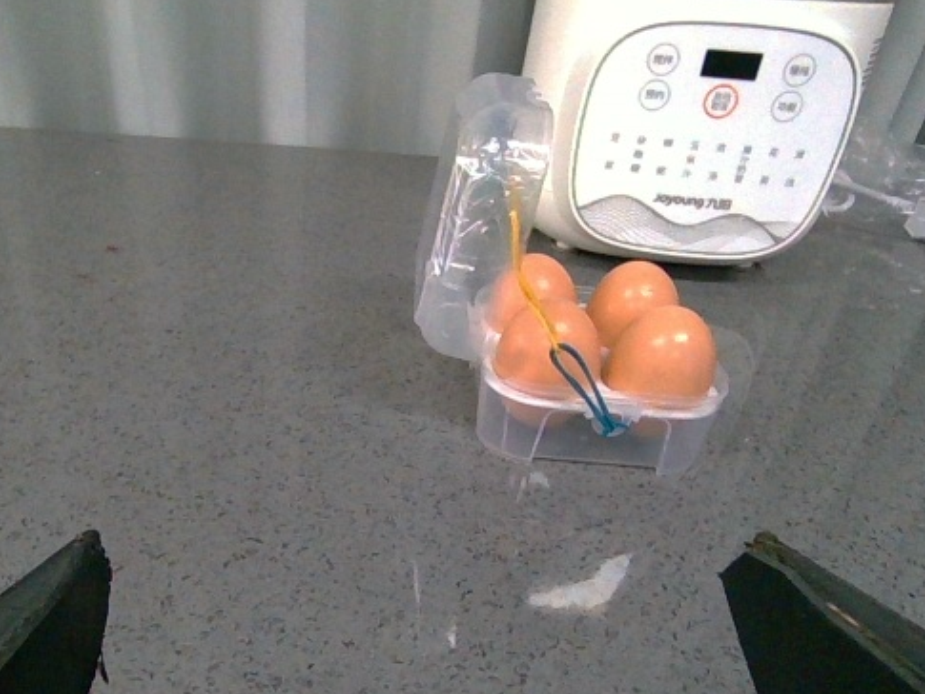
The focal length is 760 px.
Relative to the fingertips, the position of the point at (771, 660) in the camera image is lower.
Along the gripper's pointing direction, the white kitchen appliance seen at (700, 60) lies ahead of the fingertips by 396 mm.
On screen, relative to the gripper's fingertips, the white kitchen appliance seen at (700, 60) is higher.
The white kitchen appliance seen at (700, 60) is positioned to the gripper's right.
